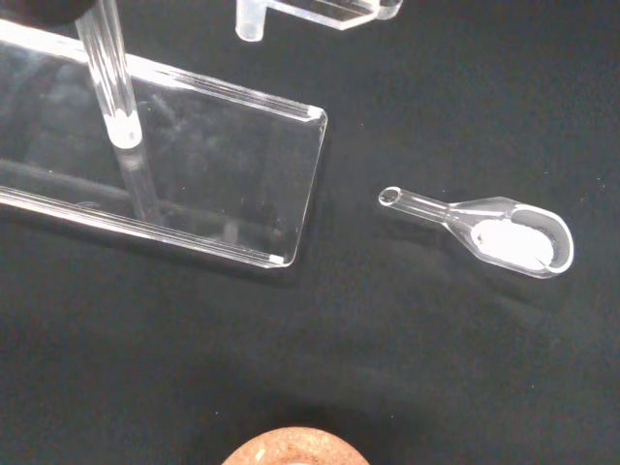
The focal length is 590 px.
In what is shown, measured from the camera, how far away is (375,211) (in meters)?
0.320

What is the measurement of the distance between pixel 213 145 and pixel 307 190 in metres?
0.055

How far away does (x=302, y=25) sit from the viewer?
35.5 cm

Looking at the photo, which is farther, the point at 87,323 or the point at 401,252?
the point at 401,252

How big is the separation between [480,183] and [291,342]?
14.2cm

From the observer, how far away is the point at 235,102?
32.8cm

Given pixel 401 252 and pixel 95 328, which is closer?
pixel 95 328

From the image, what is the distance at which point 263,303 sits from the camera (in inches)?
11.50

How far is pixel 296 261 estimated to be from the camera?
303 mm

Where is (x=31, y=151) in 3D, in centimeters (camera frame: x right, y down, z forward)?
(-14.0, -4.1, 29.8)

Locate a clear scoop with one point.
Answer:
[488, 229]

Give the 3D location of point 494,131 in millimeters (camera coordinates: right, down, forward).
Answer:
(107, -61, 352)

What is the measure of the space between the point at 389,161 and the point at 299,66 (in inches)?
3.04

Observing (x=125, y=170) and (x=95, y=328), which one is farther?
(x=125, y=170)

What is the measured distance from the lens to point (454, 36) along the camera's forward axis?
1.220 ft

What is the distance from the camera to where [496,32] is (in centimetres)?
37.8

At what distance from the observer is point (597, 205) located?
1.133 ft

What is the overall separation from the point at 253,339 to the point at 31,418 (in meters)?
0.101
